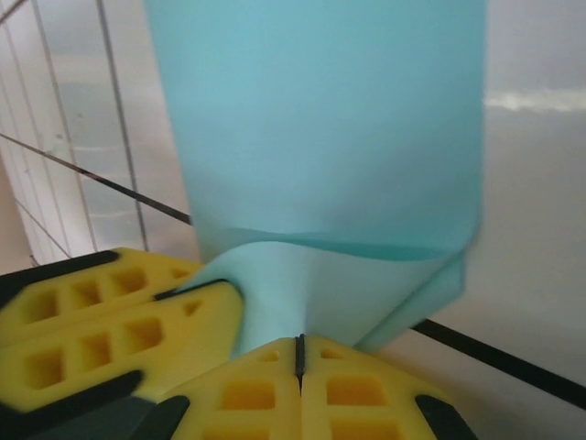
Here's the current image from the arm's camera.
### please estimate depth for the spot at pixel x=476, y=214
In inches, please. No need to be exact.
approx. 2 inches

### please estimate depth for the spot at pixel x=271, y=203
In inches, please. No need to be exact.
approx. 4 inches

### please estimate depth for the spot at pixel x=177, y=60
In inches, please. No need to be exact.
approx. 4 inches

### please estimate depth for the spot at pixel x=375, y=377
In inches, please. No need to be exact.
approx. 3 inches

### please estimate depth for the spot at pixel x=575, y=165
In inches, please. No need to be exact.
approx. 2 inches

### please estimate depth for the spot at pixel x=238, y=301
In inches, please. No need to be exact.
approx. 4 inches

